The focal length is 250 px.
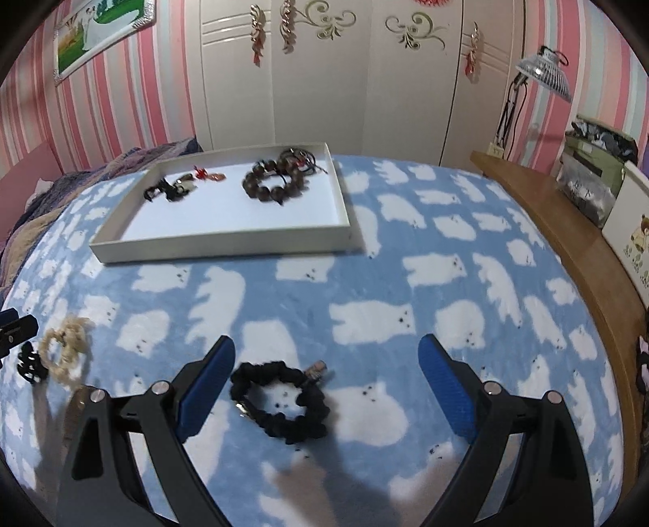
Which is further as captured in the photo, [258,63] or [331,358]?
[258,63]

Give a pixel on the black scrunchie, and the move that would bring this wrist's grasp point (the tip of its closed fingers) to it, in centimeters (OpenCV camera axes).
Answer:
(280, 399), offset (-3.3, 6.0, 3.1)

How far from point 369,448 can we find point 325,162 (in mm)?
411

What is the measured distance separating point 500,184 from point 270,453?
650 millimetres

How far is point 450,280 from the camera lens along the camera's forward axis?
24.0cm

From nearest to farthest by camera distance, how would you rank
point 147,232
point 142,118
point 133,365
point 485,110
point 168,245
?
1. point 133,365
2. point 168,245
3. point 147,232
4. point 485,110
5. point 142,118

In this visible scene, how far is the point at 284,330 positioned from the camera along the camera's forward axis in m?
0.200

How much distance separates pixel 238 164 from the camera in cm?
40.6

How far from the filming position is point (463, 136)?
3.180ft

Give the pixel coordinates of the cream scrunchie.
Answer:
(65,348)

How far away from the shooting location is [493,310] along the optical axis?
213 mm

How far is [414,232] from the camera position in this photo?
0.951 ft

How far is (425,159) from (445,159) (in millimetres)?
109

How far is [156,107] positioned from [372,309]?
2.068 m

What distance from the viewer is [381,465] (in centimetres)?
12.7

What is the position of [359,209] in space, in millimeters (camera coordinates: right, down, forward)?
(45, -75, 320)

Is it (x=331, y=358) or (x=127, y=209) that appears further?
(x=127, y=209)

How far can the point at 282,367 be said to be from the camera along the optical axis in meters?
0.166

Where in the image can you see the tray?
(227, 243)

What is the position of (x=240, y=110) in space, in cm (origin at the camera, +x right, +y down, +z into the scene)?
(-38.0, -69.7, 91.4)
